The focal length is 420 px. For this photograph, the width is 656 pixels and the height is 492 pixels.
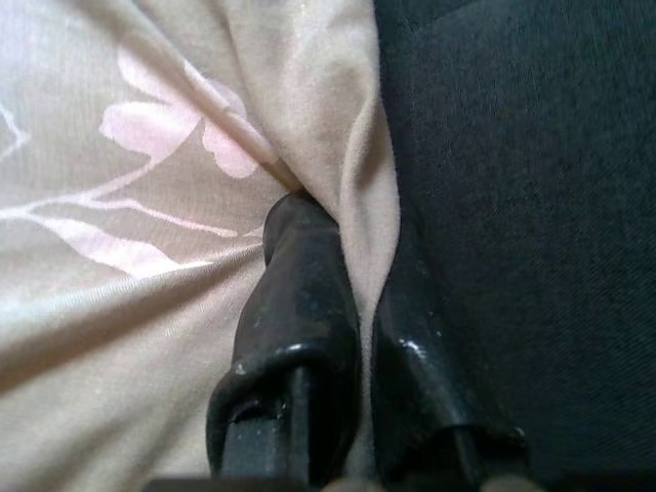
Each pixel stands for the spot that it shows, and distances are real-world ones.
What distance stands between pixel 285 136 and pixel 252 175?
0.074 ft

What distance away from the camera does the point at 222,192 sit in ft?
0.311

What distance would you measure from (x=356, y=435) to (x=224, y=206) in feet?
0.187

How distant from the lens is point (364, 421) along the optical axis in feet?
0.198

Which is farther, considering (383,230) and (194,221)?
(194,221)

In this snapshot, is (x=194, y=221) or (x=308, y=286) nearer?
(x=308, y=286)

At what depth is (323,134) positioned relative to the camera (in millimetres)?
70

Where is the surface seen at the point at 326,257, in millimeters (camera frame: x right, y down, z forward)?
(0, 2, 62)

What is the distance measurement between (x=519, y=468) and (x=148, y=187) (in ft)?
0.294

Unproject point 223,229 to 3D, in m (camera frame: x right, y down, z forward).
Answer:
(-0.023, -0.003, 0.093)

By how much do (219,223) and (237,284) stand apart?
0.015 meters

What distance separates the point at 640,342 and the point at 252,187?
0.142 meters

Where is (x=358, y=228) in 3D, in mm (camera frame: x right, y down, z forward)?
(5, -2, 64)

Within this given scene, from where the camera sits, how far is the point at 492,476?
0.062m

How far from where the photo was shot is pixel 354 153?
66 mm

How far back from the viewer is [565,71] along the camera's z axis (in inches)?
6.47

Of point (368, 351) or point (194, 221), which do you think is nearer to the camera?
point (368, 351)

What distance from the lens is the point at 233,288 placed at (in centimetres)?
8.9

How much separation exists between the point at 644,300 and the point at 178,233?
15.2 cm

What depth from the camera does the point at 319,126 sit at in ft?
0.232

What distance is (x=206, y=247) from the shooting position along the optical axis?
91 millimetres
